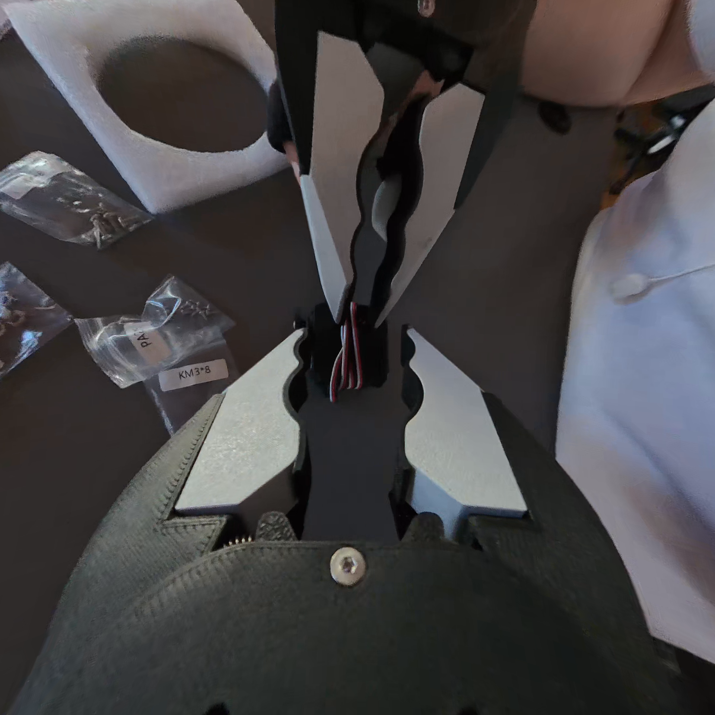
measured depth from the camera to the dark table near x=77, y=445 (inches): 5.2
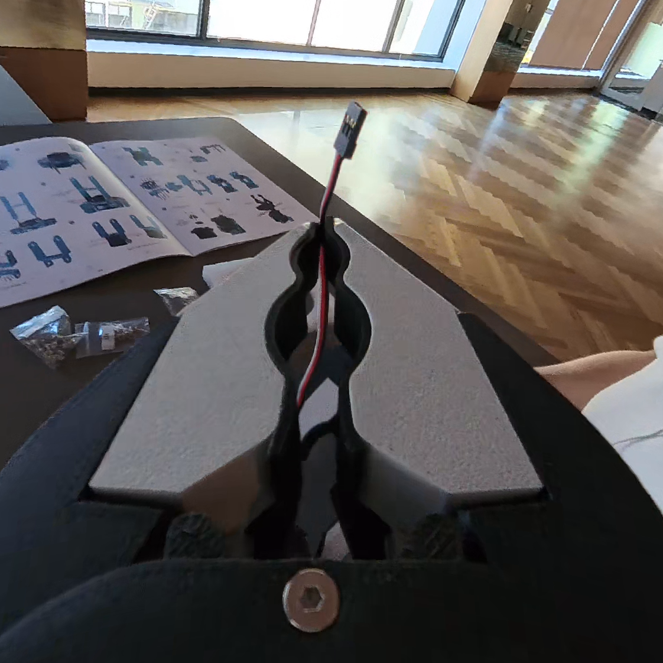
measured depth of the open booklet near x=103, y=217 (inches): 20.7
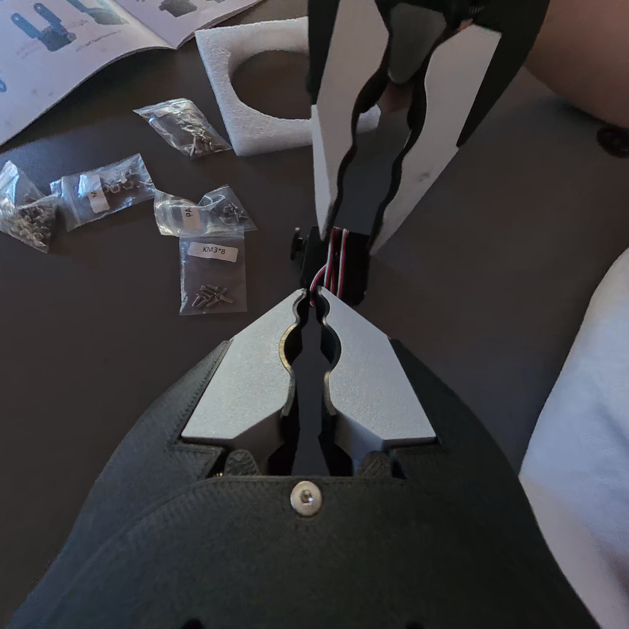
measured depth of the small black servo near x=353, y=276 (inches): 6.2
